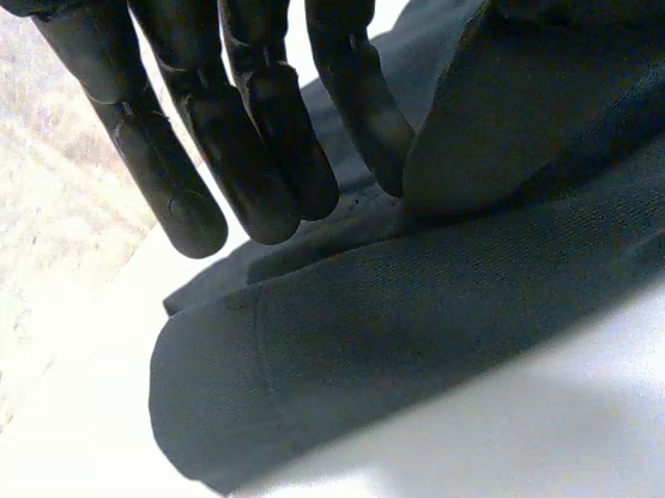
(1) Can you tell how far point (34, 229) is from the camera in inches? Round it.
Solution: 18 inches
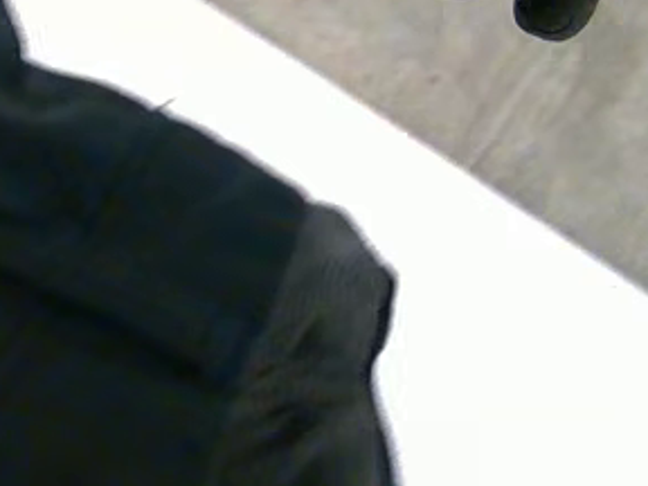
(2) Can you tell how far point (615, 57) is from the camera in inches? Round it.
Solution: 21 inches
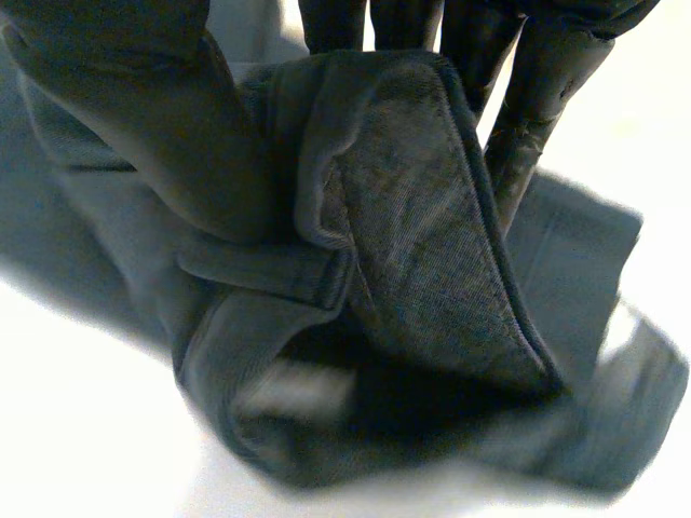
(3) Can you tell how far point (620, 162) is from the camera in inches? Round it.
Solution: 26 inches
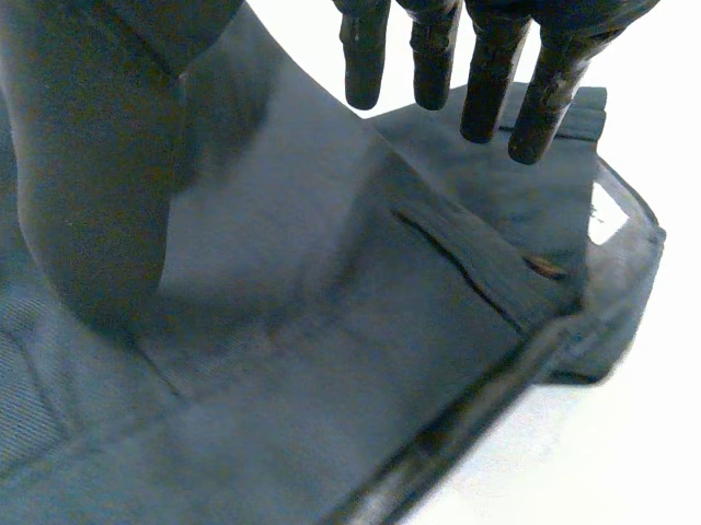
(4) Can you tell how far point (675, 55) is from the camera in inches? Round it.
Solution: 17 inches
